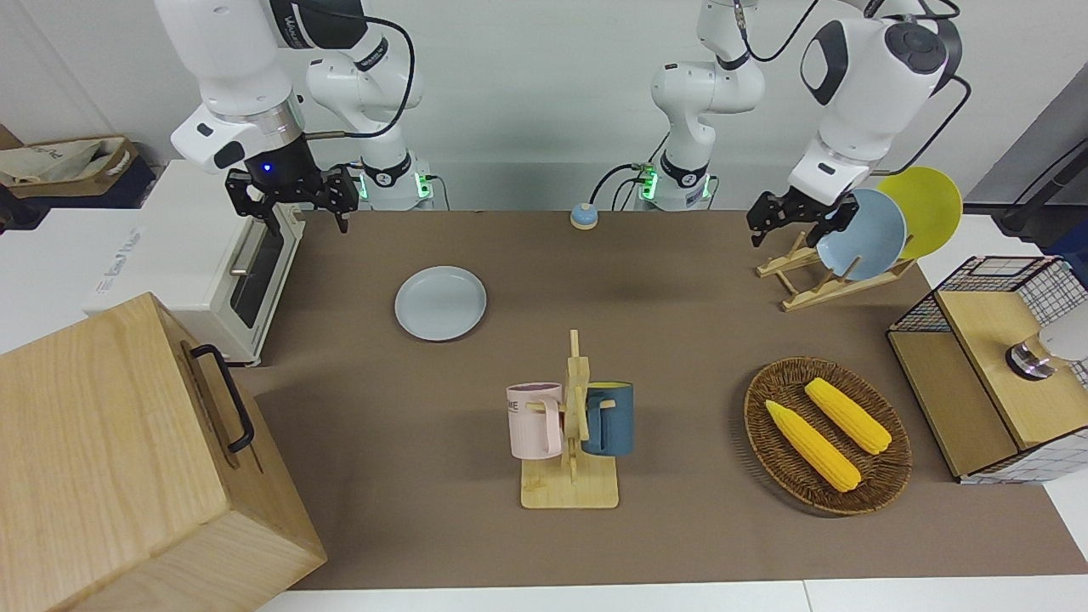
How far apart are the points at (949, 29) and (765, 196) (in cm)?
27.6
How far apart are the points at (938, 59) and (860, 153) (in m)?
0.118
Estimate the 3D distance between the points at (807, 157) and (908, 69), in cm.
13.9
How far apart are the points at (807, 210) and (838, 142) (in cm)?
14.1
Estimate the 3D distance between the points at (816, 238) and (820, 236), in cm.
0.7
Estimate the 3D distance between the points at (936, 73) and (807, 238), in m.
0.324
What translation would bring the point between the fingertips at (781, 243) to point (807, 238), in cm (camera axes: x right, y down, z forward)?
4.4, -0.9, 0.2
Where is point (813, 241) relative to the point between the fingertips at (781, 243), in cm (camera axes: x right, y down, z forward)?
4.5, -0.1, -1.3
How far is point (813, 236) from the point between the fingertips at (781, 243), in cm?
4.8
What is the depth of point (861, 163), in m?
0.653
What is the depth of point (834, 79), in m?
0.634
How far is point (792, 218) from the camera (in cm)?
77.6
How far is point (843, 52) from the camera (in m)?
0.622
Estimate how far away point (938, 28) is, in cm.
63.4
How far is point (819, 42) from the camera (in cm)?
65.1
